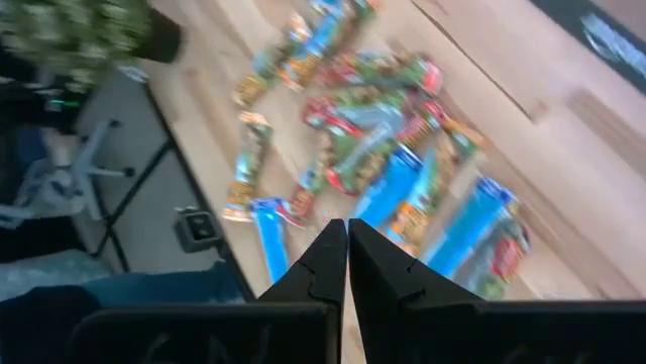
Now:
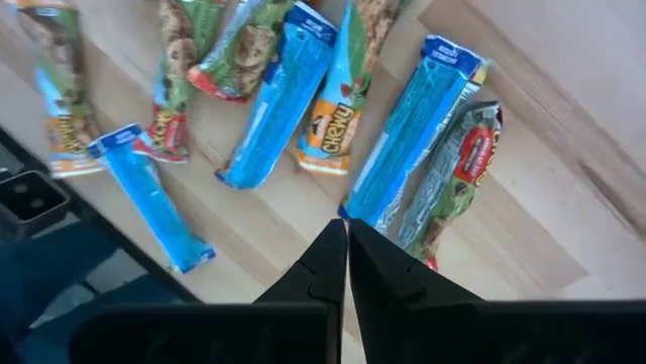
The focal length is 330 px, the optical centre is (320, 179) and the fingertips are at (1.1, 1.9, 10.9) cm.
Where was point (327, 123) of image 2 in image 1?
[406, 219]
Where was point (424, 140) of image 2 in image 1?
[470, 240]
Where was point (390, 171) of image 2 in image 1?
[443, 258]
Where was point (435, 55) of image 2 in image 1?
[484, 189]
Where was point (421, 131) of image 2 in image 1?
[468, 235]
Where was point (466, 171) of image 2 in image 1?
[498, 269]
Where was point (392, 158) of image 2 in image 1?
[446, 249]
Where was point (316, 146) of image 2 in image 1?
[396, 232]
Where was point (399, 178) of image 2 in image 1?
[449, 264]
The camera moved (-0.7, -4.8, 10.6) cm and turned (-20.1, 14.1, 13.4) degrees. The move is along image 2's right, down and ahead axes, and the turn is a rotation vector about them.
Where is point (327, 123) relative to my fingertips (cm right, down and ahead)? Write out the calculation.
Same point in image 1: (406, 219)
Lens distortion: small
Corrected for the turn = (406, 219) rotated by (20.1, -14.1, -13.4) degrees = (317, 91)
Parallax in y = 91 - 123 = -32 px
Pixels from centre = 91 - 179 = -88 px
Depth = (focal length * move down - pixels from centre * move ahead) / parallax = (330 * (-4.8) - (-88) * 10.6) / (-32) = (-1584 - (-932.8)) / (-32) = -651.2 / (-32) = 20.4 cm
Right of the camera = (x - centre x) * depth / focal length = (327 - 320) * 20.4 / 330 = 0.4 cm
Down from the camera = (y - centre y) * depth / focal length = (123 - 179) * 20.4 / 330 = -3.5 cm
Offset = (right, down, depth) - fingertips = (0.4, -3.5, 20.4) - (1.1, 1.9, 10.9) = (-0.7, -5.4, 9.5) cm
Is that point where the fingertips would close? no
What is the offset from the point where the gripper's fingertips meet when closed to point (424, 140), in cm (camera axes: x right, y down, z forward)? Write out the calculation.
Same point in image 1: (470, 240)
Lens distortion: small
Corrected for the turn = (470, 240) rotated by (20.1, -14.1, -13.4) degrees = (378, 98)
Parallax in x = 378 - 424 = -46 px
Pixels from centre = 378 - 320 = 58 px
Depth = (focal length * move right - pixels from centre * move ahead) / parallax = (330 * (-0.7) - 58 * 10.6) / (-46) = (-231 - 614.8) / (-46) = -845.8 / (-46) = 18.4 cm
Right of the camera = (x - centre x) * depth / focal length = (424 - 320) * 18.4 / 330 = 5.8 cm
Down from the camera = (y - centre y) * depth / focal length = (140 - 179) * 18.4 / 330 = -2.2 cm
Offset = (right, down, depth) - fingertips = (5.8, -2.2, 18.4) - (1.1, 1.9, 10.9) = (4.7, -4.1, 7.5) cm
Is that point where the fingertips would close? no
